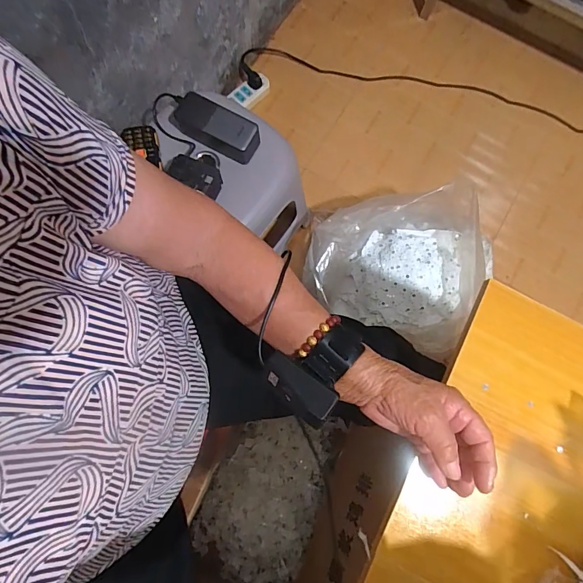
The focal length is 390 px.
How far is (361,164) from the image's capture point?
3.161 feet

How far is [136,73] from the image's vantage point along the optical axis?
0.67 metres

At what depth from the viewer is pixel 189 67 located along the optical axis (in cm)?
77.9

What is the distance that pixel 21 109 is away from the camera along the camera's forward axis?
0.20 meters

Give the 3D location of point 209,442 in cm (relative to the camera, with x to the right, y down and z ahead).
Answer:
(-13.7, 25.2, 65.2)

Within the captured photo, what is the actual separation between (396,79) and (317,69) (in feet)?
0.67

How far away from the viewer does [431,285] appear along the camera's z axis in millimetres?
701

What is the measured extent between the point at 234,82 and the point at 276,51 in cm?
13.8

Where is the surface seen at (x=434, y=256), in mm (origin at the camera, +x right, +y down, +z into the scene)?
(272, -66, 727)

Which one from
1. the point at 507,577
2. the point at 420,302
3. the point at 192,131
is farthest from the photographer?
the point at 420,302

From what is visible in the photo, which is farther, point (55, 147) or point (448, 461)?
point (448, 461)

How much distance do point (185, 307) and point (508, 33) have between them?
43.85 inches

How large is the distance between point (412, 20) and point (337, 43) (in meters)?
0.20

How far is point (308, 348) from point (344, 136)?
76.8 cm

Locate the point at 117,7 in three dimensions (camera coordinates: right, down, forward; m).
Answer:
(-0.258, -0.423, 0.573)

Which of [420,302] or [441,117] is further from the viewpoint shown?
[441,117]

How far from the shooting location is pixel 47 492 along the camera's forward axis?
0.24m

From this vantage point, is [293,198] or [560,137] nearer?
[293,198]

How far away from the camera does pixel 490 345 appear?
401 millimetres

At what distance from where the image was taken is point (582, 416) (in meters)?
0.39

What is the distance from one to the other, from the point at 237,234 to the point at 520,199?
34.28 inches

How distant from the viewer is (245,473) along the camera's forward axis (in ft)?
2.52

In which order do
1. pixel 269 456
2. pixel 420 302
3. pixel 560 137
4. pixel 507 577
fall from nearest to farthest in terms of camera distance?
pixel 507 577 < pixel 420 302 < pixel 269 456 < pixel 560 137
